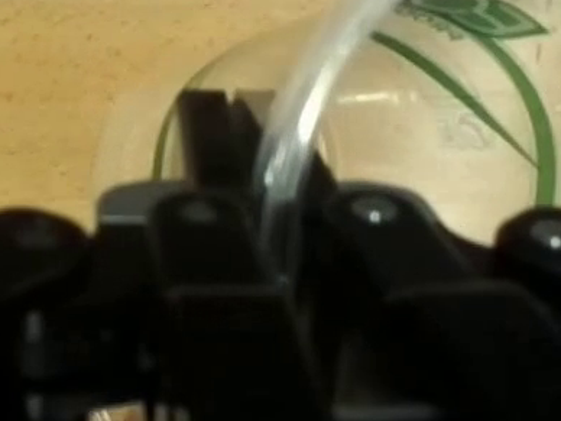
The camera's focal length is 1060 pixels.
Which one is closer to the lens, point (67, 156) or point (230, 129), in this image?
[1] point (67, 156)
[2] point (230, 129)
[2] point (230, 129)
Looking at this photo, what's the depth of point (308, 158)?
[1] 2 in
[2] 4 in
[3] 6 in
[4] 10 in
[3] 6 in
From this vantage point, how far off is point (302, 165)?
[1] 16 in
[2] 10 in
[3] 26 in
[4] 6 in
[4] 6 in
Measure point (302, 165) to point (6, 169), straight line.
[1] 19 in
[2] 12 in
[2] 12 in
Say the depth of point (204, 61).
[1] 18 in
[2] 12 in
[1] 18 in
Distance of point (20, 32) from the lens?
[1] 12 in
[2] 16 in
[2] 16 in
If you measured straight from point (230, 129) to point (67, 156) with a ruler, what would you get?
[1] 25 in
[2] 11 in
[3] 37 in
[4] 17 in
[2] 11 in
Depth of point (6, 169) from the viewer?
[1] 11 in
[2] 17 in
[2] 17 in
